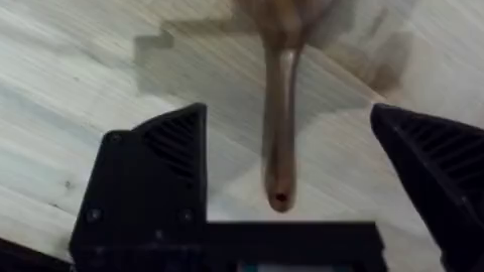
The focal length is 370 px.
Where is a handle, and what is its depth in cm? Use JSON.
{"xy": [280, 177], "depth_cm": 28.7}
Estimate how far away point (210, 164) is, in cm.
28.9
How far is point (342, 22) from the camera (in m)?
0.24
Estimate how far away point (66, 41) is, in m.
0.23
